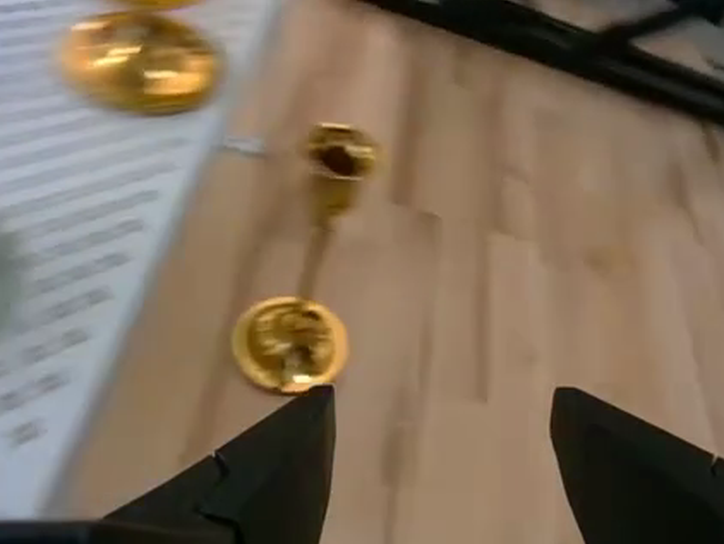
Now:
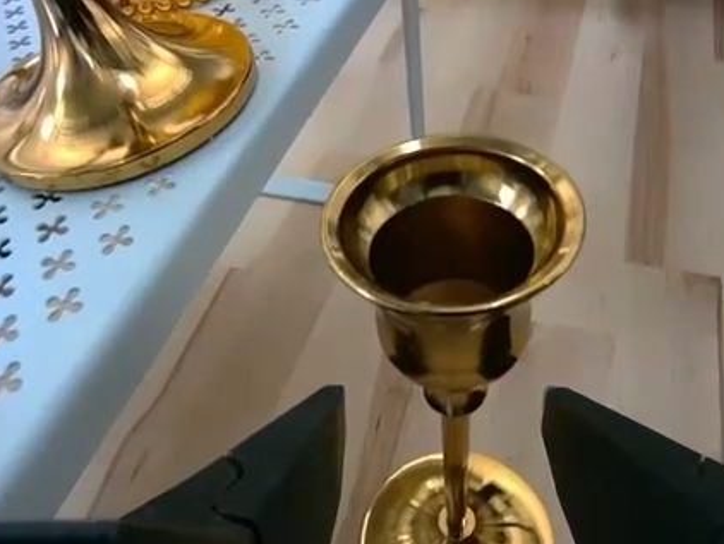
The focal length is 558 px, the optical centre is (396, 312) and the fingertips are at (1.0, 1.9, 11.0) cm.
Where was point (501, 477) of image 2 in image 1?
[319, 310]
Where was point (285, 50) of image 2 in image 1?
[231, 52]
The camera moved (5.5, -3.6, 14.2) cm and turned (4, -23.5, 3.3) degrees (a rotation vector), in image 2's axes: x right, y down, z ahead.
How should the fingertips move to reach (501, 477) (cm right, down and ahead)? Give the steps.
In image 1: (319, 310)
Lens distortion: small
Without the rotation = (319, 310) rotated by (-4, 23.5, -3.3) degrees = (554, 348)
Shift in y = 348 - 477 = -129 px
Pixels from centre = 348 - 312 = 36 px
Depth = (focal length * move down - pixels from centre * move ahead) / shift = (558 * (-3.6) - 36 * 14.2) / (-129) = (-2008.8 - 511.2) / (-129) = -2520 / (-129) = 19.5 cm
Right of the camera = (x - centre x) * depth / focal length = (501 - 396) * 19.5 / 558 = 3.7 cm
Down from the camera = (y - centre y) * depth / focal length = (477 - 312) * 19.5 / 558 = 5.8 cm
Offset = (right, down, depth) - fingertips = (3.7, 5.8, 19.5) - (1.0, 1.9, 11.0) = (2.7, 3.9, 8.5) cm
Between the fingers? no
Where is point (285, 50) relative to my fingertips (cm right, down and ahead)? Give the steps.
In image 1: (231, 52)
Lens distortion: small
Without the rotation = (231, 52) rotated by (-4, 23.5, -3.3) degrees = (453, 110)
Shift in x = 453 - 285 = 168 px
Pixels from centre = 453 - 396 = 57 px
Depth = (focal length * move right - pixels from centre * move ahead) / shift = (558 * 5.5 - 57 * 14.2) / 168 = (3069 - 809.4) / 168 = 2259.6 / 168 = 13.4 cm
Right of the camera = (x - centre x) * depth / focal length = (285 - 396) * 13.4 / 558 = -2.7 cm
Down from the camera = (y - centre y) * depth / focal length = (50 - 312) * 13.4 / 558 = -6.3 cm
Offset = (right, down, depth) - fingertips = (-2.7, -6.3, 13.4) - (1.0, 1.9, 11.0) = (-3.7, -8.2, 2.4) cm
Between the fingers? no
